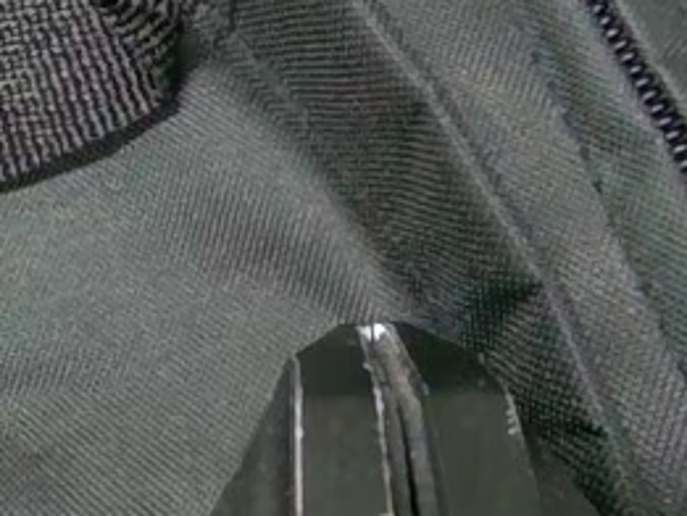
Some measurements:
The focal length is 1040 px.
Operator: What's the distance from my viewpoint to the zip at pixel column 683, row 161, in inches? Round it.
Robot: 4 inches.
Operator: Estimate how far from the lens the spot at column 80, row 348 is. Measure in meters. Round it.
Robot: 0.10 meters.
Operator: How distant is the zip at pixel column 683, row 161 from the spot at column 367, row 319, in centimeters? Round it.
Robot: 3 centimeters.
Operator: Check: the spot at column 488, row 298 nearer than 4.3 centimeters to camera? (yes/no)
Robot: No.
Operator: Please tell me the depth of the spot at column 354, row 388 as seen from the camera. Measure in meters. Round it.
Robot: 0.08 meters.
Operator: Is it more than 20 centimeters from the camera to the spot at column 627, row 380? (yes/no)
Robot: No.
